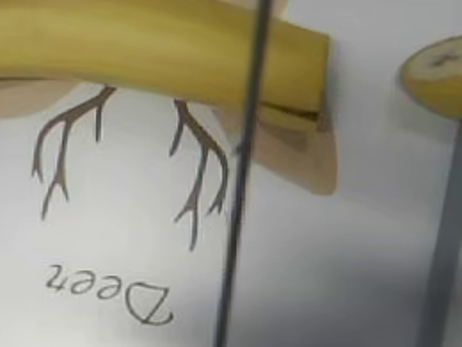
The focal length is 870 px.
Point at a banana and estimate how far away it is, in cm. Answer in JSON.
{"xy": [452, 75], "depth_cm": 27.0}
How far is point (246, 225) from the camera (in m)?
0.300
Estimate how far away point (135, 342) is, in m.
0.303
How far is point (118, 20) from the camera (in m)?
0.270
